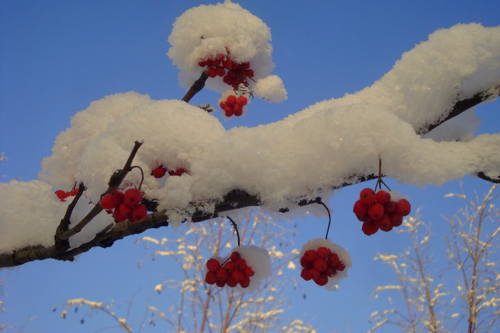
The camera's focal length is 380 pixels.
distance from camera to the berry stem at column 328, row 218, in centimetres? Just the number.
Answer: 24.0
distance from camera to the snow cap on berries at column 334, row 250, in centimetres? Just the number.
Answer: 23.5
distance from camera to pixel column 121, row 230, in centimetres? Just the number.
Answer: 22.9
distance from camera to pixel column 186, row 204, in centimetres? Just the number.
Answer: 18.5
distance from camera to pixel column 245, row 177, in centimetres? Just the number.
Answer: 19.2
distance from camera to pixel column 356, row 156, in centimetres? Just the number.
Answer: 18.1
